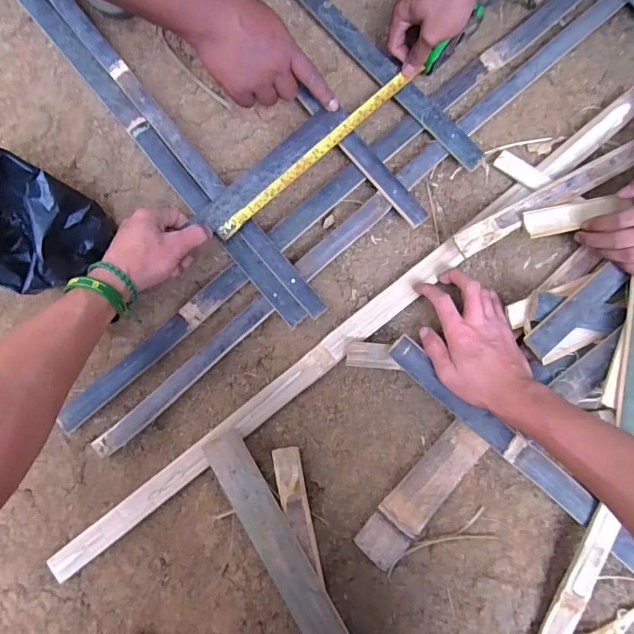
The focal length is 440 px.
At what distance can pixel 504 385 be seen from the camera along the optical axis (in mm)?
444

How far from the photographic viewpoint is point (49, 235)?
0.445m

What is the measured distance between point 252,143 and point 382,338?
298 millimetres

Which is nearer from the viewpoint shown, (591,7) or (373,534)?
(373,534)

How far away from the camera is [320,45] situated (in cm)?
55.6

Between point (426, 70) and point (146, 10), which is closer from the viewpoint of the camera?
point (146, 10)

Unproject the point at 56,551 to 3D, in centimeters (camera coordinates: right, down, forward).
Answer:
(-29.9, 26.8, 51.6)

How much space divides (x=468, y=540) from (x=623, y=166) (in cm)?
47.4

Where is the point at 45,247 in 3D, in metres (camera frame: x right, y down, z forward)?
(-0.273, -0.071, 0.442)

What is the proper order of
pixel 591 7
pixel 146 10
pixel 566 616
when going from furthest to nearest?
pixel 591 7 → pixel 566 616 → pixel 146 10

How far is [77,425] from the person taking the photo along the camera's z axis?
0.514m

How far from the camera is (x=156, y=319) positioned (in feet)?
1.742

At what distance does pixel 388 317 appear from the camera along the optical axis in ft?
1.699

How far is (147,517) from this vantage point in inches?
20.30

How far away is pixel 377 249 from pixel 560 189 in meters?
0.222

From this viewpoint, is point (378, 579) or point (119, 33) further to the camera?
point (119, 33)

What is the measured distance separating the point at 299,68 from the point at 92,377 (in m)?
0.425

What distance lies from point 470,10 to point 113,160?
17.61 inches

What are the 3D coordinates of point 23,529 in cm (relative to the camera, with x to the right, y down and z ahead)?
(-33.8, 24.4, 51.7)

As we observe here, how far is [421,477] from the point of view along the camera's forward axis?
0.501 m

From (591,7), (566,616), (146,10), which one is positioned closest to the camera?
(146,10)

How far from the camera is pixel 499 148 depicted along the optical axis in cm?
53.9

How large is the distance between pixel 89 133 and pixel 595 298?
2.092 feet
